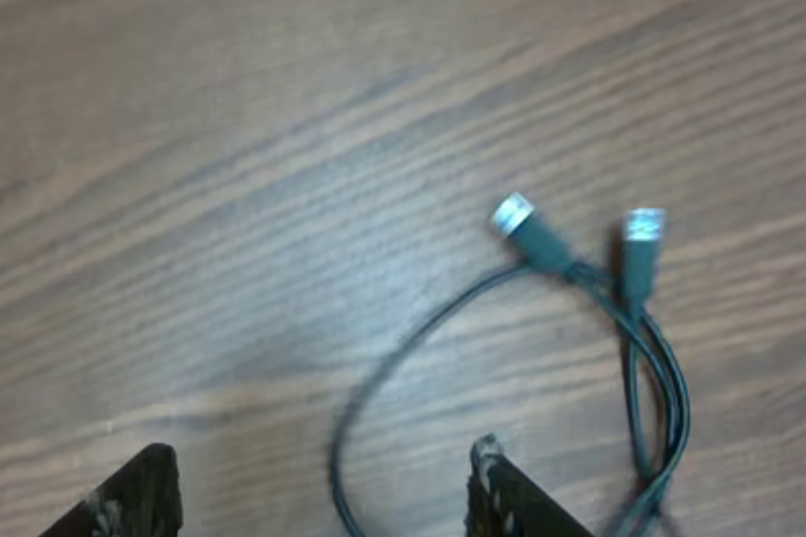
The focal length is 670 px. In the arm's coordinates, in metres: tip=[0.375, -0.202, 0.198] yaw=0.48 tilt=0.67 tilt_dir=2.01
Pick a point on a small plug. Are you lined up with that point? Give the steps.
Small plug: pixel (517, 219)
Spot straight below the gripper: (317, 423)
Offset right in the picture ≈ 0.091 m
Offset up in the picture ≈ 0.092 m
Picture right, in the arm's axes = (cos(yaw), sin(yaw)) = (cos(0.48), sin(0.48)) = (0.887, 0.462)
Picture up, in the arm's axes = (-sin(yaw), cos(yaw)) = (-0.462, 0.887)
Move = offset right * picture right + offset up * picture up = 0.091 * (0.887, 0.462) + 0.092 * (-0.462, 0.887) = (0.038, 0.124) m
Goal = tip + move = (0.375, -0.202) + (0.038, 0.124) = (0.413, -0.078) m
Length of the move = sqrt(0.038^2 + 0.124^2) = 0.130 m
Lined up (within 0.02 m)? 0.130 >= 0.02, so no
